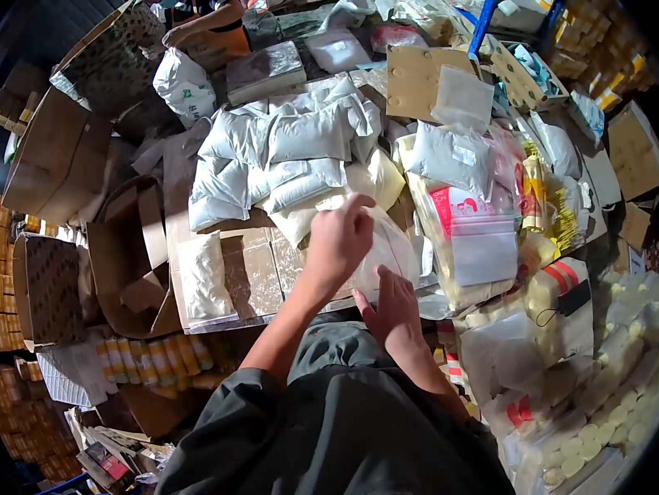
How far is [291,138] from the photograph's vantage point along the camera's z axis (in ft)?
2.270

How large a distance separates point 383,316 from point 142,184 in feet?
4.134

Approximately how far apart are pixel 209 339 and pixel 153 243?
0.570 meters

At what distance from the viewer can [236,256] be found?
83.1 centimetres

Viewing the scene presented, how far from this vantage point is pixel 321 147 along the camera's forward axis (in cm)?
69.9

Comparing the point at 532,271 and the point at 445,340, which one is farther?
the point at 445,340

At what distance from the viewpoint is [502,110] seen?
0.736 m

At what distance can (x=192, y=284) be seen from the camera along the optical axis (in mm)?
762

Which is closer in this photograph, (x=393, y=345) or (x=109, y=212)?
(x=393, y=345)

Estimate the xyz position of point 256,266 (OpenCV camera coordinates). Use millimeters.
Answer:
(-246, 64, 831)

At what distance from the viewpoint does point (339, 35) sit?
90.9 cm

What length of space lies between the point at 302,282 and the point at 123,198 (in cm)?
115.5

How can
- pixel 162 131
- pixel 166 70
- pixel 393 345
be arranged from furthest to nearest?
1. pixel 162 131
2. pixel 166 70
3. pixel 393 345

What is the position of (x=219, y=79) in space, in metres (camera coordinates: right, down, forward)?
(-0.533, -0.836, 0.968)

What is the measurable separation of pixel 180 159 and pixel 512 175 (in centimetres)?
122.6

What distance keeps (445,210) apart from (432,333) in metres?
0.749

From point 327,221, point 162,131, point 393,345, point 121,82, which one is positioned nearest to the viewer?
point 327,221

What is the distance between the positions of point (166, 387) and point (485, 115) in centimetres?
176.4

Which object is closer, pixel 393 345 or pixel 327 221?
pixel 327 221

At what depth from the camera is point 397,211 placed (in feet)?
2.679

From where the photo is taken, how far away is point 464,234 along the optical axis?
26.07 inches

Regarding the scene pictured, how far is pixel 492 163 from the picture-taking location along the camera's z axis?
0.622 metres

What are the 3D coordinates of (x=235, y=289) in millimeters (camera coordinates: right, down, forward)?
(-319, 143, 819)
